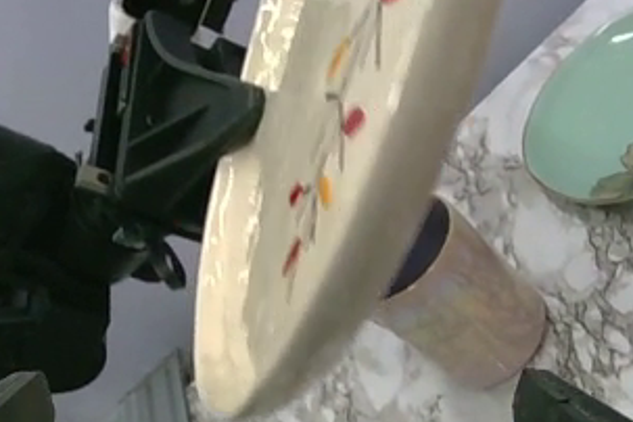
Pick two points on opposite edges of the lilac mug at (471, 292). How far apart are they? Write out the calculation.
True span ≈ 7.7 cm
Edges: (425, 354), (498, 257)
Span in the image = √((498 − 425)² + (354 − 257)²) = 121 px
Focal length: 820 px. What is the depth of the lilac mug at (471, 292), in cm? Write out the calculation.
Distance from the camera = focal length × true span ÷ span in the image = 820 × 7.7 ÷ 121 = 52.2 cm
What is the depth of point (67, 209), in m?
0.431
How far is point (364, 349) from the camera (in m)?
0.672
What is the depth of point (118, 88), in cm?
38.1
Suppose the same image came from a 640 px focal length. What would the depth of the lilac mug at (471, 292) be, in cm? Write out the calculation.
Distance from the camera = focal length × true span ÷ span in the image = 640 × 7.7 ÷ 121 = 40.7 cm
